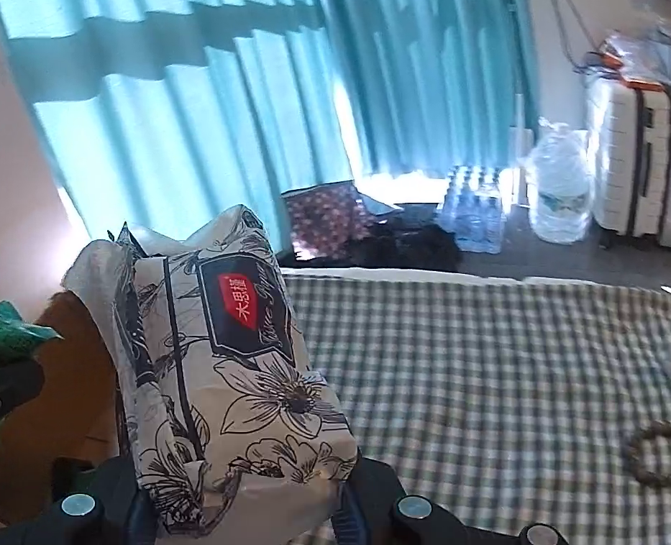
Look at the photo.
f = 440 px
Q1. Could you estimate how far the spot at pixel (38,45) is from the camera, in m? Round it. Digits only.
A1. 0.60

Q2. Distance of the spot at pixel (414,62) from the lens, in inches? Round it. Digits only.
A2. 72

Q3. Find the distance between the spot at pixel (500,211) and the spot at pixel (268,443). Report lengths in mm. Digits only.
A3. 1631

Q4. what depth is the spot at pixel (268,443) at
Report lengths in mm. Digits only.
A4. 86

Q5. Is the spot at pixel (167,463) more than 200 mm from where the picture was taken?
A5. no

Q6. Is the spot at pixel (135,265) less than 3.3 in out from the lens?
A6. no

